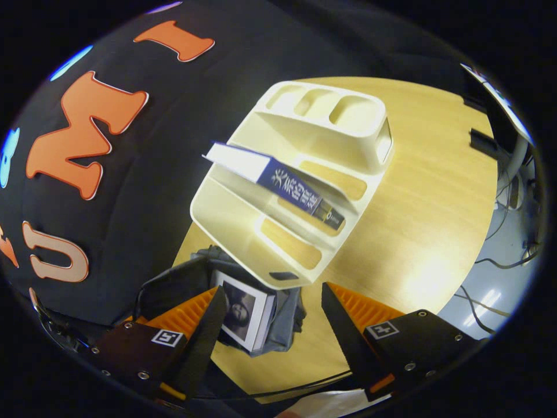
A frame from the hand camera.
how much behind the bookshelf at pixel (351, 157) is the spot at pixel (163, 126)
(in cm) 11.3 cm
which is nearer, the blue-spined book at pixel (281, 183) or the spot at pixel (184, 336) the spot at pixel (184, 336)
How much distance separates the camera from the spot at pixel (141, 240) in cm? 52.4 cm
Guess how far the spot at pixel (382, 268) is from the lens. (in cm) 25.8 cm
